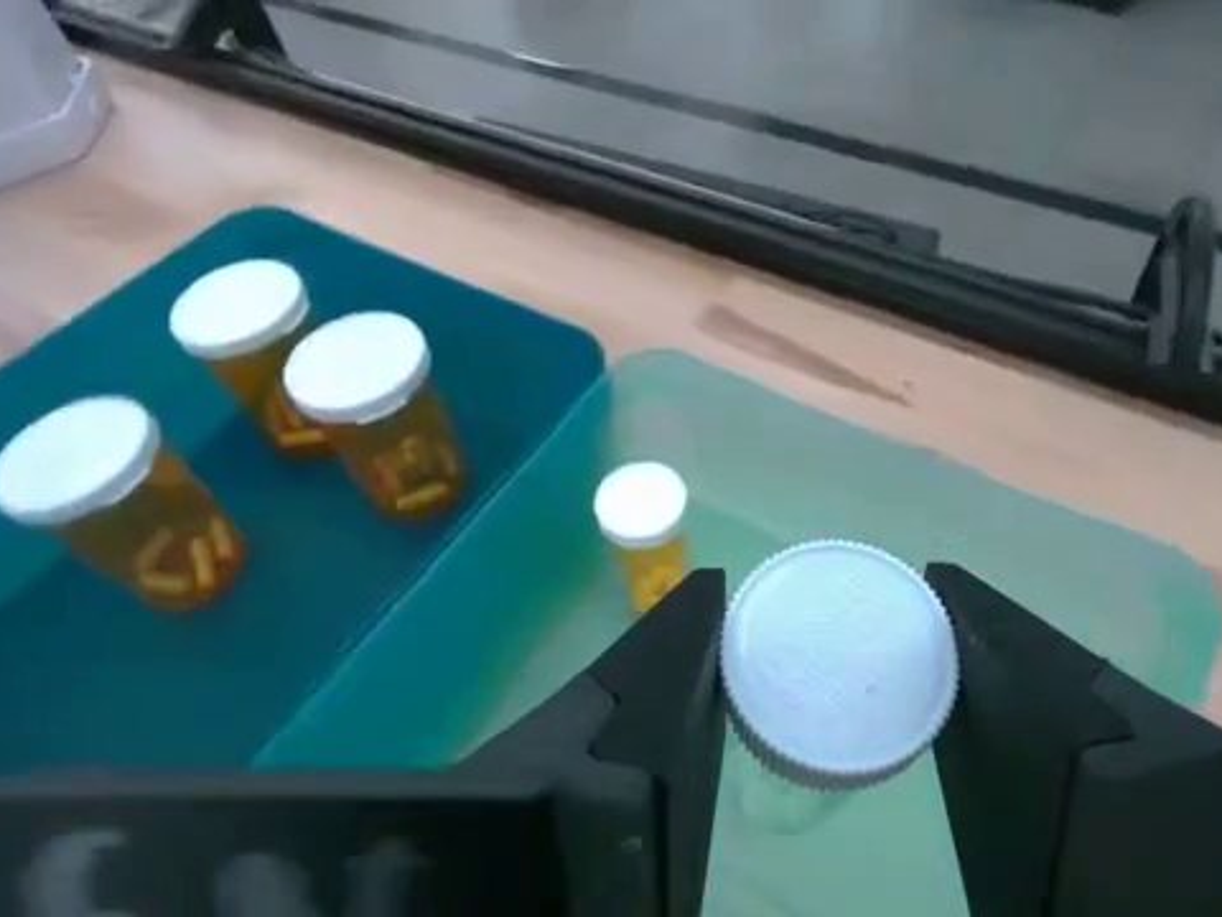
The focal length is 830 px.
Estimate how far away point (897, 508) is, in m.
0.25
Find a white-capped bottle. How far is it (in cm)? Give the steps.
Location: (836, 658)
Opposite edges: (822, 540), (856, 787)
Size in pixels = sqrt((856 - 822)**2 + (787 - 540)**2) = 249 px
Physical size ~ 2.7 cm
Depth = focal length * physical size / size in pixels = 830 * 2.7 / 249 = 9.0 cm
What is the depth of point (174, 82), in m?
0.54
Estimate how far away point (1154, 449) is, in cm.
32.9
